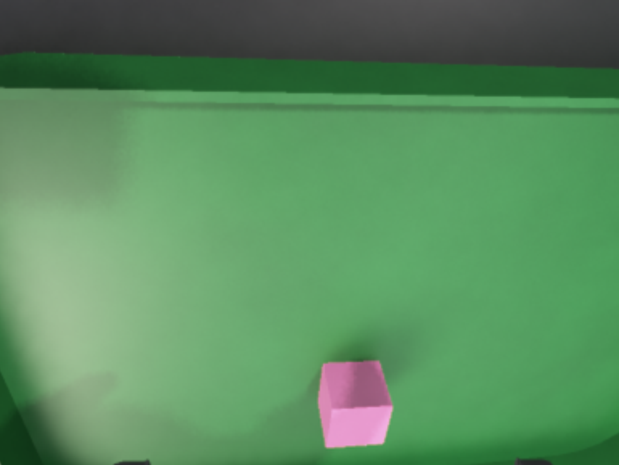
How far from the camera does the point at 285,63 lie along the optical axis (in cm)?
13.8

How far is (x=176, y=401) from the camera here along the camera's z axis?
20.0cm

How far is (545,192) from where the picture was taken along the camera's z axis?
0.17 meters

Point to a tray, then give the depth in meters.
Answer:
[344,251], 0.171 meters

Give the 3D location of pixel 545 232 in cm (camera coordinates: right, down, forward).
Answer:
(8.0, 0.0, 17.7)

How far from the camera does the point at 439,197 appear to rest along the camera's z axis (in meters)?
0.16

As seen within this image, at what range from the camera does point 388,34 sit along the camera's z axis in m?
0.14

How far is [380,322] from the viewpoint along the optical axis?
19.0 cm

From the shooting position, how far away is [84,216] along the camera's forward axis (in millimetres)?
154

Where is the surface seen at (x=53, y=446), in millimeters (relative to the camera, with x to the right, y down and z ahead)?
(-98, 83, 205)

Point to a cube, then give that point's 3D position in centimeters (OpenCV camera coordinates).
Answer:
(354, 404), at (1.6, 6.1, 18.3)

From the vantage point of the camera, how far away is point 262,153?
5.91 inches
